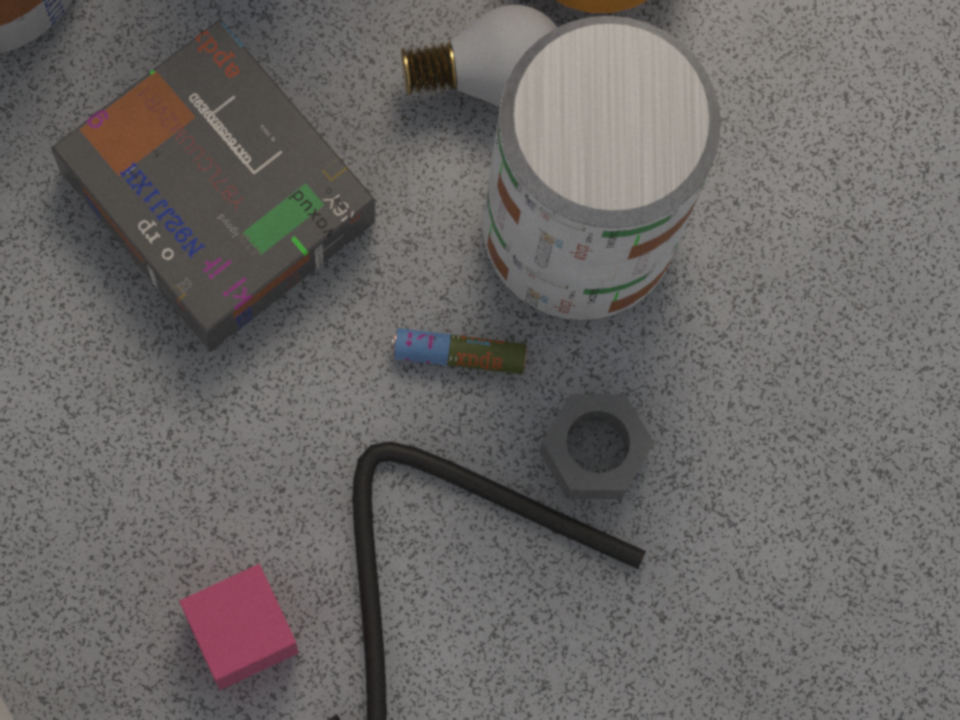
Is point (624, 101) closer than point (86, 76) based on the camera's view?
Yes

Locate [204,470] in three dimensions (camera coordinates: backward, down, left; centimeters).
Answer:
(-87.8, 3.7, 9.1)

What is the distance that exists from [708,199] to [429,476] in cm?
13.6

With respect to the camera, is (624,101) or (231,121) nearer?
(624,101)

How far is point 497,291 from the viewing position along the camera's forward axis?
0.90 meters

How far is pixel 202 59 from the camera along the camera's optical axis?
880 mm

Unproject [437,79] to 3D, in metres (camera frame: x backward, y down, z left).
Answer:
(-0.891, -0.095, 0.014)

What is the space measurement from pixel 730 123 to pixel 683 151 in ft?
0.44

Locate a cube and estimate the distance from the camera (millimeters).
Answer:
[239, 626], 838 millimeters

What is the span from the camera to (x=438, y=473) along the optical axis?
0.88 m

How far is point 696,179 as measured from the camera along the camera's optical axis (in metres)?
0.78

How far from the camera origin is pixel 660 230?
31.45 inches

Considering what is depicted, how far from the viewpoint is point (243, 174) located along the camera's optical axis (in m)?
0.87

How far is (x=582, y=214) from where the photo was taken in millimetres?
778

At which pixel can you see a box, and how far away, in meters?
(215, 184), 0.870 meters

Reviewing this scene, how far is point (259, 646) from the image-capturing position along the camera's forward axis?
83.7cm

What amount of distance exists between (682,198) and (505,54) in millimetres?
123

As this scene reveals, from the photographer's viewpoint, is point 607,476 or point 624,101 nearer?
point 624,101

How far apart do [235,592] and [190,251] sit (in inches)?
4.46
